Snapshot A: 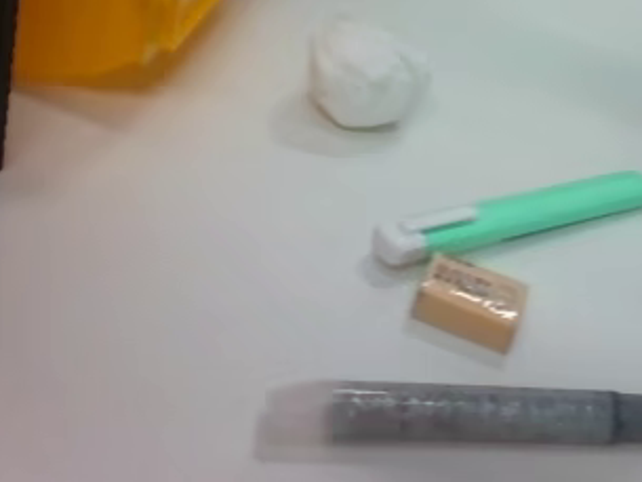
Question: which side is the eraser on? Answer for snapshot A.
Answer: Right

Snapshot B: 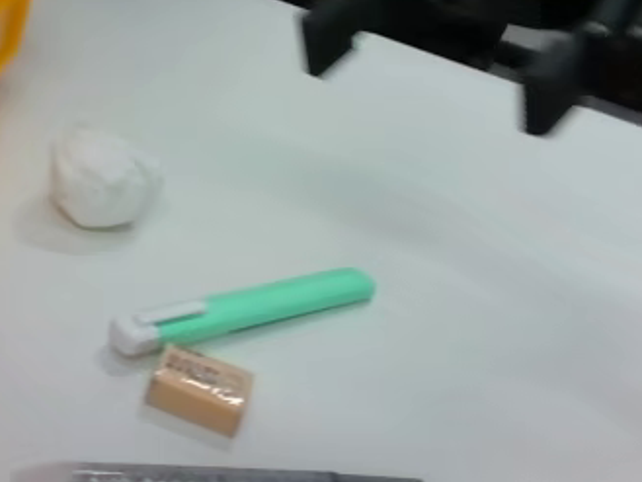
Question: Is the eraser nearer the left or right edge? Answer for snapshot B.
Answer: Left

